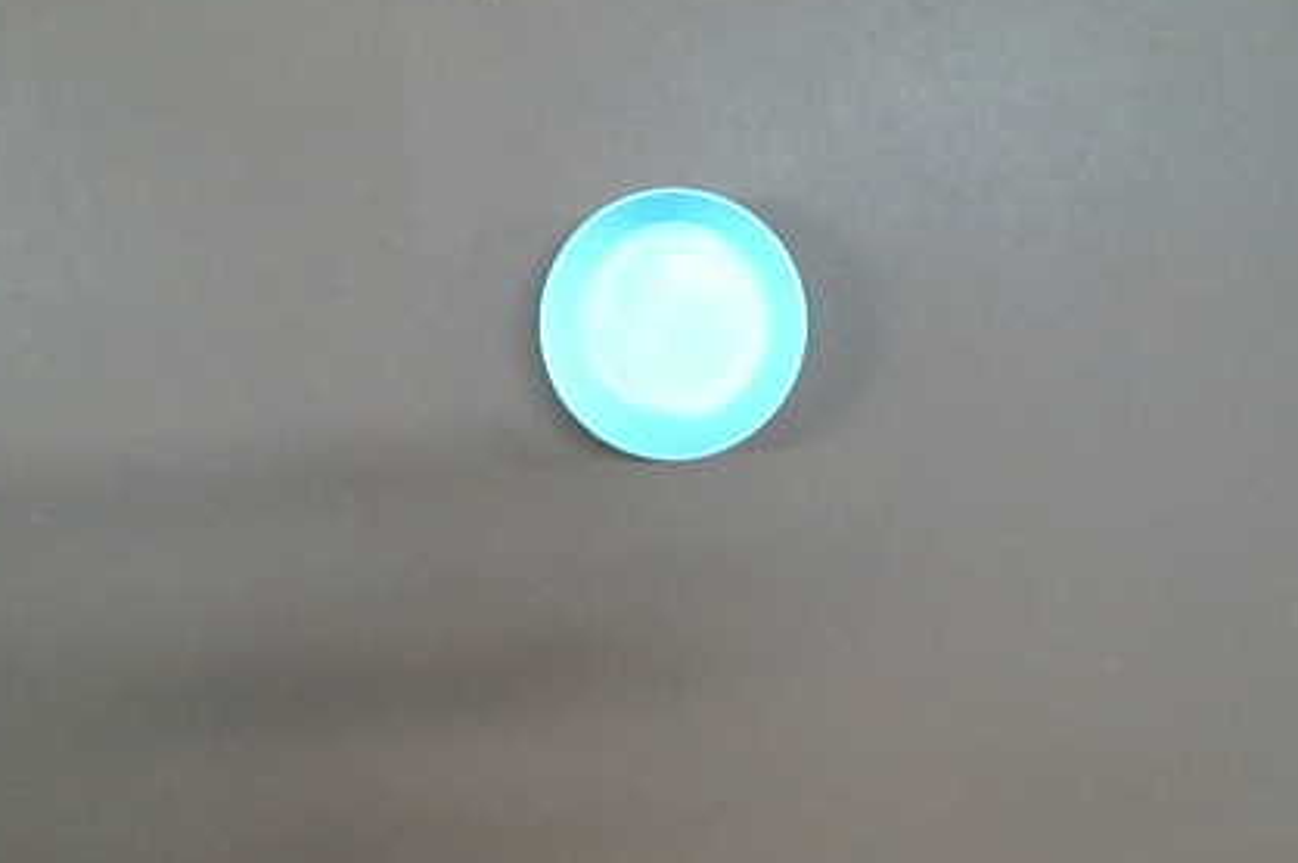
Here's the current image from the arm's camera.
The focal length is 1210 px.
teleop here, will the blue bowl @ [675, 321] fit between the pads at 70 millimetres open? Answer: no
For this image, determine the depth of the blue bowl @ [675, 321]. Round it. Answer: 23 inches
